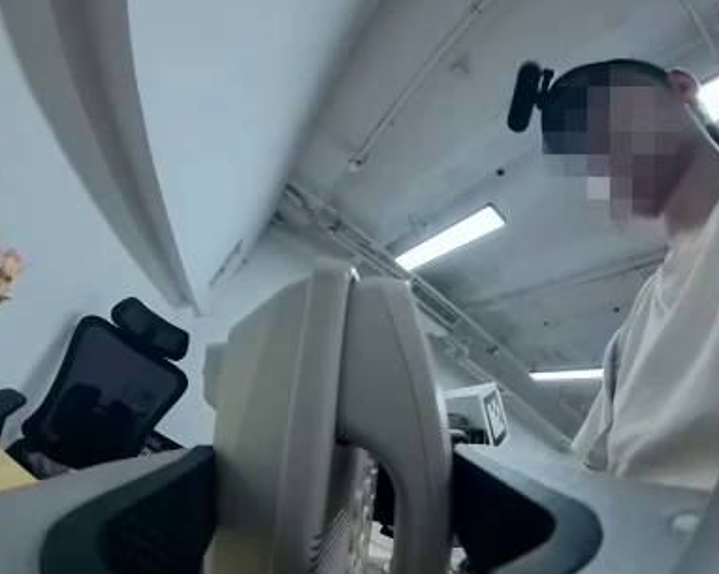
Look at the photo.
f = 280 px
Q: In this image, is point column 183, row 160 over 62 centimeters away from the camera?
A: yes
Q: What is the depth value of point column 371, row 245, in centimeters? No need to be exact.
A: Looks like 325 centimeters.
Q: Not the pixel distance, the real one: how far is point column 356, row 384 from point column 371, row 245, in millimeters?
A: It comes to 3202 millimeters.
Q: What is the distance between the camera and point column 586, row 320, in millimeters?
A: Estimated at 2960 millimeters.
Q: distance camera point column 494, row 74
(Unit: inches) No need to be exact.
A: Somewhere near 63 inches.
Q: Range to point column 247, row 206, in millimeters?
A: Depth: 2034 millimeters.
